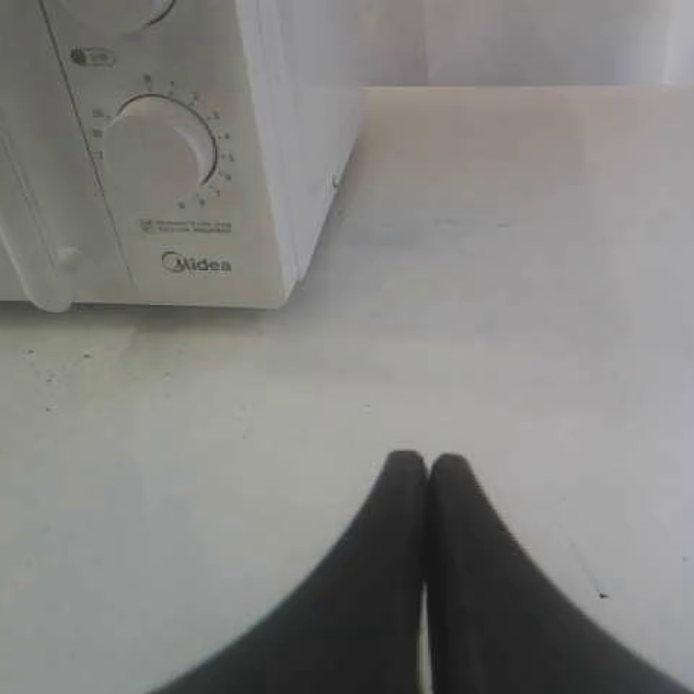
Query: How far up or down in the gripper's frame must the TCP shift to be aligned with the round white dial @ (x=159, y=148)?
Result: Go 3.1 cm up.
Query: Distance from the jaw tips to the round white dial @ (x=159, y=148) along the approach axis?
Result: The round white dial @ (x=159, y=148): 22.6 cm.
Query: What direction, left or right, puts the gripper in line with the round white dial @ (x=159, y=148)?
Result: Left.
